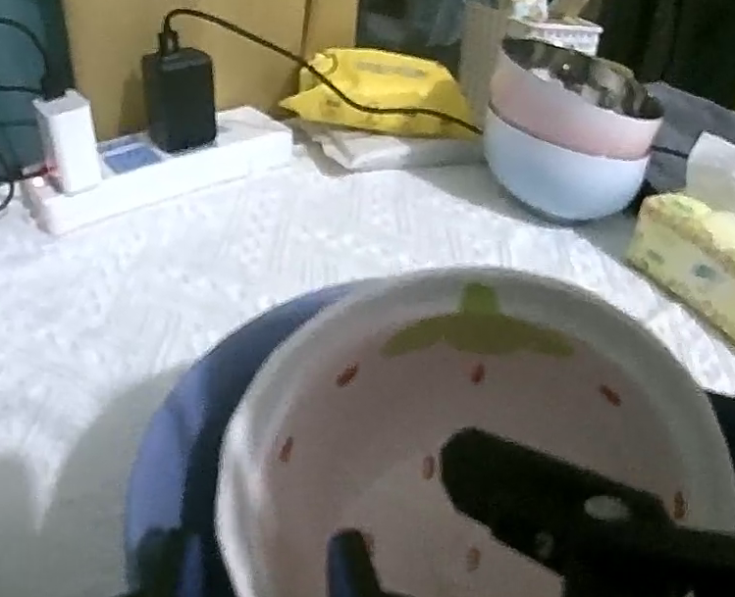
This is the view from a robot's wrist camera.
the point at x=73, y=514 camera range = 7.7 in
the white-clothed table at x=27, y=356 depth value = 10.2 in
range to the point at x=580, y=130 = 13.3 in
the point at x=19, y=125 camera distance = 14.8 in
the point at x=722, y=311 distance from viewpoint = 12.8 in
direct distance the white-clothed table at x=27, y=356–the point at x=580, y=130 = 13.0 in
distant one of the point at x=85, y=30, the point at x=403, y=149 = the point at x=403, y=149
